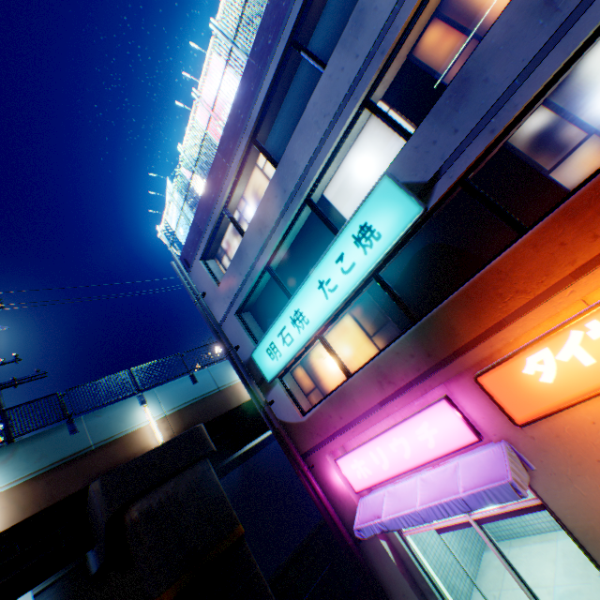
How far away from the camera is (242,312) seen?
39.7 ft

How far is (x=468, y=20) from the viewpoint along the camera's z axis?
19.2 ft

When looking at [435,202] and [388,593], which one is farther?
[388,593]

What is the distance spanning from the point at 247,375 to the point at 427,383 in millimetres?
6620

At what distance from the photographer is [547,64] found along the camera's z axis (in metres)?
4.81

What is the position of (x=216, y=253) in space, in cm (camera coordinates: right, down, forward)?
(-364, -201, 1300)

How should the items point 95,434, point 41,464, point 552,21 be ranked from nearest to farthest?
point 552,21 < point 41,464 < point 95,434

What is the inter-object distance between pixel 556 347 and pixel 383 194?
4.50 meters

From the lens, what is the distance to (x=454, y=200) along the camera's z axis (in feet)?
21.7

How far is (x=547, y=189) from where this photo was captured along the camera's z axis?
5562 mm

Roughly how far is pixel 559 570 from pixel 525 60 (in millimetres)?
11547

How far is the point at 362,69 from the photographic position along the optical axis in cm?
678

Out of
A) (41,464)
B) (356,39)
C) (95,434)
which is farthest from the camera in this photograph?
(95,434)

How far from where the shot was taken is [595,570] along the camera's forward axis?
7.05 metres

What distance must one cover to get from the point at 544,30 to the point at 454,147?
191 cm

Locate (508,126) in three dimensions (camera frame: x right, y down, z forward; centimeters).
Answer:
(372, -310, 535)

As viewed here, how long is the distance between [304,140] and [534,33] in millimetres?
4955

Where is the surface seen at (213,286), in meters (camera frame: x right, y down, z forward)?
(-3.60, -0.56, 12.47)

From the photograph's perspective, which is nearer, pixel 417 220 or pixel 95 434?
pixel 417 220

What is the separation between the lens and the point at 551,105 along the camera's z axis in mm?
5309

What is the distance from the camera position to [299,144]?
8297 millimetres

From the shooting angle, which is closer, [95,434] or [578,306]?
[578,306]

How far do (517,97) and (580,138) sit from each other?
4.23ft
